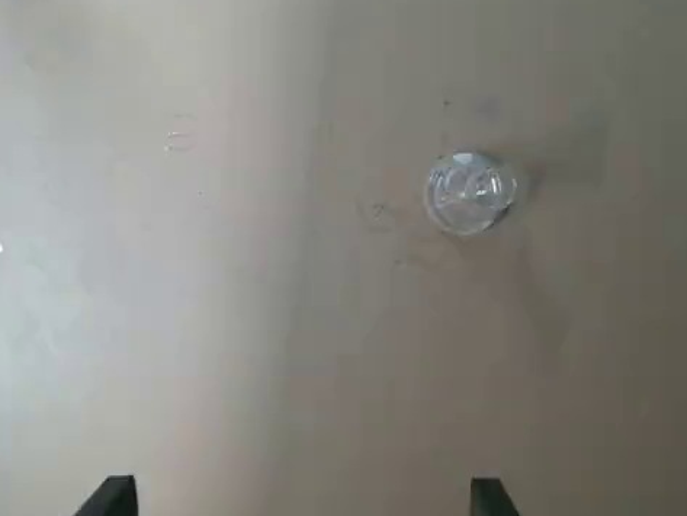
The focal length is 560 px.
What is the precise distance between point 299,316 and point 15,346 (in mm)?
328

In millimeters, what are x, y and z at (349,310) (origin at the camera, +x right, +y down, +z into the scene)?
(6, 58, 617)

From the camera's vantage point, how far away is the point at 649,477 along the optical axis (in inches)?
24.69

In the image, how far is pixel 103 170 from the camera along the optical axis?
610mm

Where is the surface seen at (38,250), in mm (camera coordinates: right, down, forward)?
(-338, -8, 619)

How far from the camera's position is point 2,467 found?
641 mm

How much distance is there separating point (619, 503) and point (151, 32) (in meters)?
0.733

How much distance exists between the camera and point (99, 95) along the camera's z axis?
1.981 feet

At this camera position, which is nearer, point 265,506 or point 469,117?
point 469,117

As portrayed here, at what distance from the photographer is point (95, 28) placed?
1.964ft

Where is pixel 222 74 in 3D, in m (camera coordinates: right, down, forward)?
(-0.127, -0.192, 0.600)

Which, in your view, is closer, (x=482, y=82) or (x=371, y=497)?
(x=482, y=82)

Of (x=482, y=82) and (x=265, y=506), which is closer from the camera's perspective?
(x=482, y=82)

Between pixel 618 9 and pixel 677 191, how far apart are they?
19.8 centimetres

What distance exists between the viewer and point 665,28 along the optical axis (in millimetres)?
587

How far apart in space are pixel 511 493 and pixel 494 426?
84mm

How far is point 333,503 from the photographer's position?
637mm

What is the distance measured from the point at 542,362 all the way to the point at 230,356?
34.7 centimetres

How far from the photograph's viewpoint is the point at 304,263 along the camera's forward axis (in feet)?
2.015

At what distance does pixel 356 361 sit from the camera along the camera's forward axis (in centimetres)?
62.2

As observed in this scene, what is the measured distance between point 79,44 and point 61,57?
2.4cm
